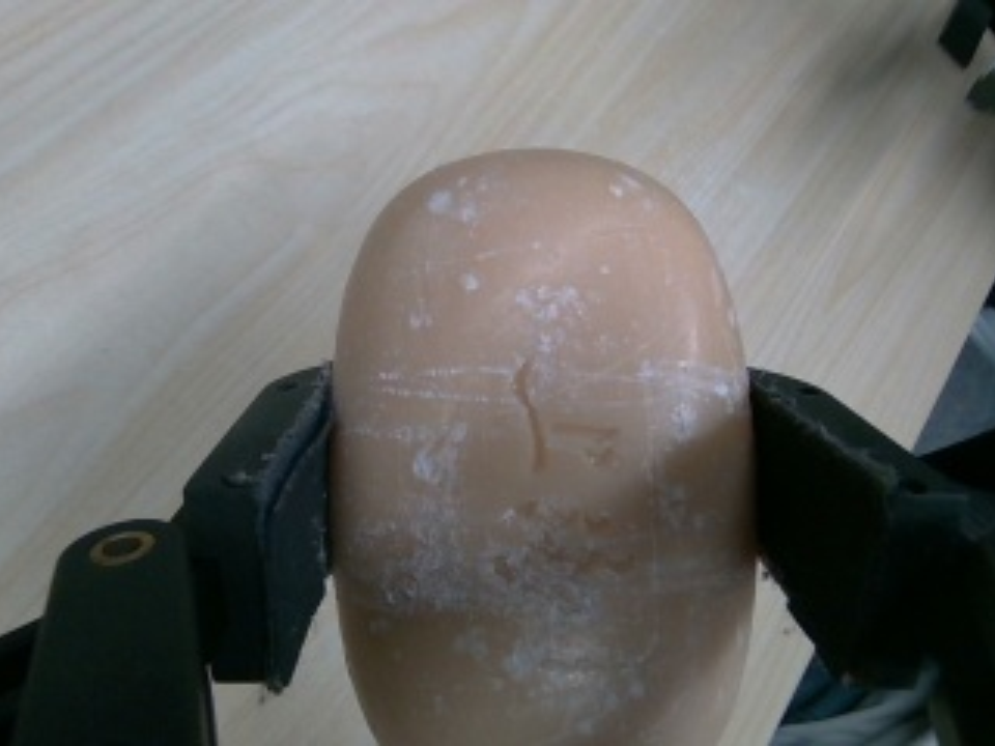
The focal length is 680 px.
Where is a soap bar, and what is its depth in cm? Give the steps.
Position in the image: (539, 467)
Edges: (334, 447), (750, 447)
Apparent size = 750 - 334 = 416 px
Physical size ~ 5.4 cm
Depth = focal length * physical size / apparent size = 680 * 5.4 / 416 = 8.8 cm
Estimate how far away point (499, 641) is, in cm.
7.9
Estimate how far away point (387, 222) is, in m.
0.09
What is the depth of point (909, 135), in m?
0.31
